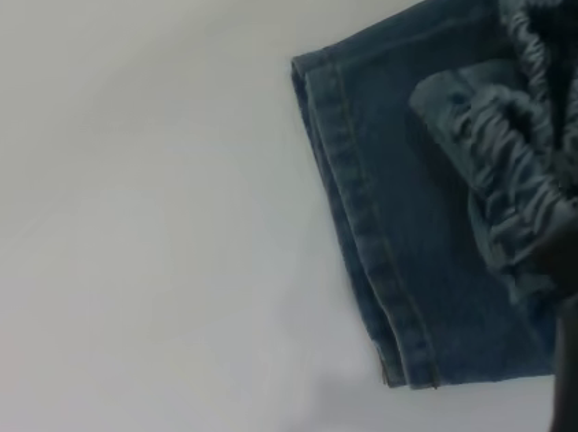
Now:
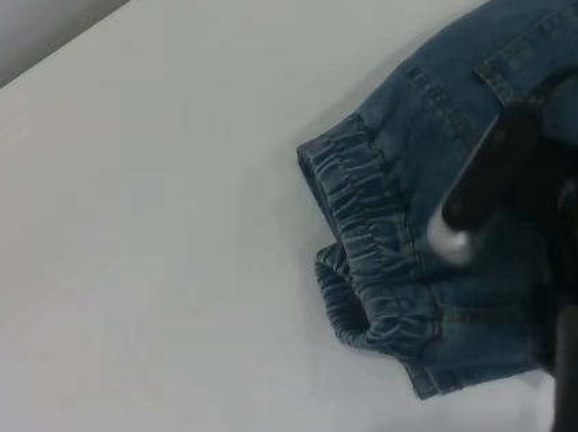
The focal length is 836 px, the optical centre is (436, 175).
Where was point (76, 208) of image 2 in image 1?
[31, 148]
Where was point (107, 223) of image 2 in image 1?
[71, 169]
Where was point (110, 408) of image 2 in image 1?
[81, 402]
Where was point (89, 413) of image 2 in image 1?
[56, 408]
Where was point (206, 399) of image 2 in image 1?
[199, 396]
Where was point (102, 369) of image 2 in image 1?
[69, 354]
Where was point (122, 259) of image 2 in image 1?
[92, 215]
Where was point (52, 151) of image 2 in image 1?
out of view
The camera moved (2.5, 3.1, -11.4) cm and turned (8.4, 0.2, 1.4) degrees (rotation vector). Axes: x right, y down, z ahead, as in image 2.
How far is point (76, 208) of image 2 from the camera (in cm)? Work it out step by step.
In image 1: (31, 148)
Lens distortion: small
With the camera's turn undone = (31, 148) rotated by (-8.4, -0.2, -1.4) degrees = (26, 281)
Shift in y = 281 - 208 = 73 px
Pixels from centre = 281 - 175 = 106 px
Depth = (focal length * move down - pixels from centre * move ahead) / shift = (836 * 3.1 - 106 * (-11.4)) / 73 = (2591.6 - (-1208.4)) / 73 = 3800 / 73 = 52.1 cm
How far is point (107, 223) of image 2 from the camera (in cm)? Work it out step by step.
In image 1: (71, 169)
Lens distortion: small
With the camera's turn undone = (71, 169) rotated by (-8.4, -0.2, -1.4) degrees = (65, 302)
Shift in y = 302 - 223 = 79 px
Pixels from centre = 302 - 175 = 127 px
Depth = (focal length * move down - pixels from centre * move ahead) / shift = (836 * 3.1 - 127 * (-11.4)) / 79 = (2591.6 - (-1447.8)) / 79 = 4039.4 / 79 = 51.1 cm
